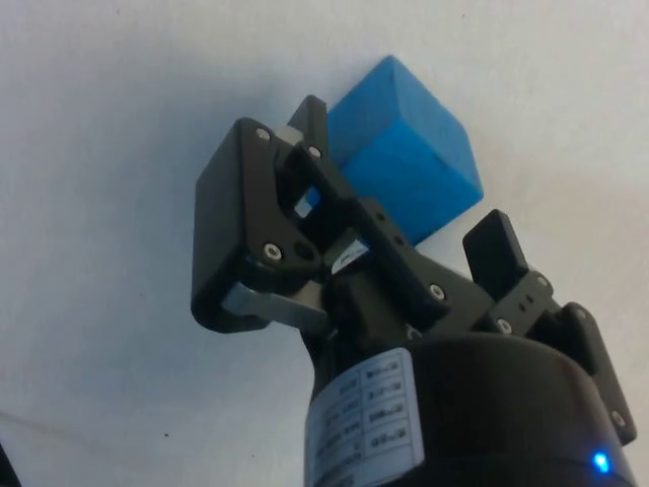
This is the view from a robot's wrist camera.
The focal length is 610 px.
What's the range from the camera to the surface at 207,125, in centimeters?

26.9

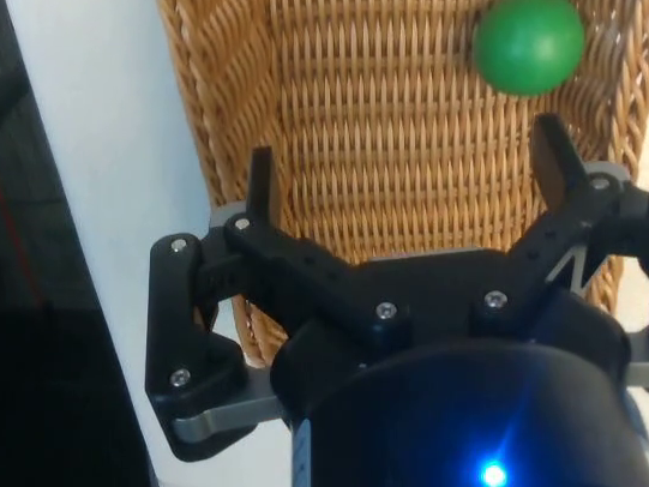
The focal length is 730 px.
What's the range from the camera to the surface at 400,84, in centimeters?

34.4

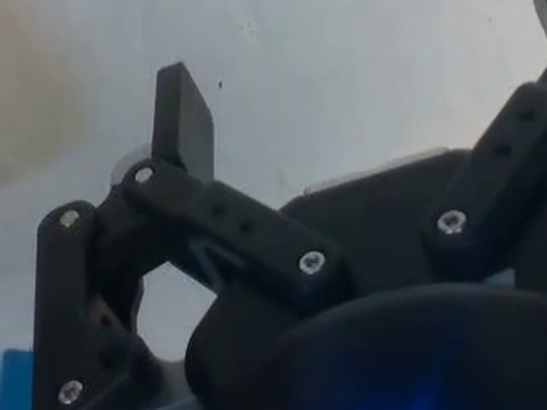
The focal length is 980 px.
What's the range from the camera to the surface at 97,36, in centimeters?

40.1

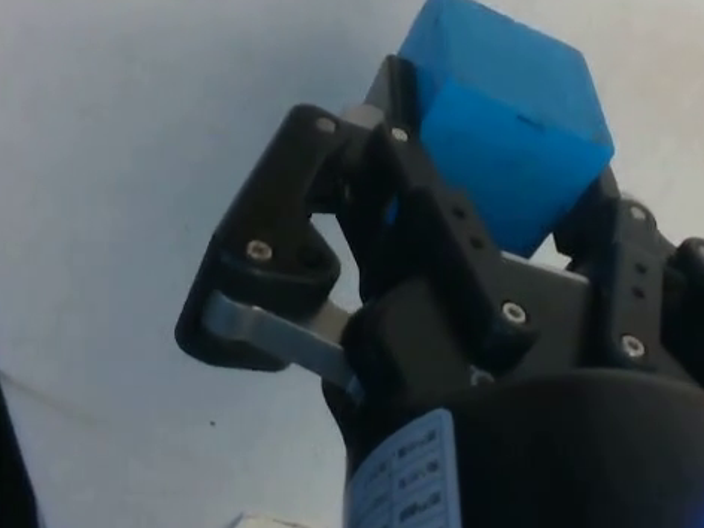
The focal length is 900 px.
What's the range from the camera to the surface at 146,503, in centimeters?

59.4

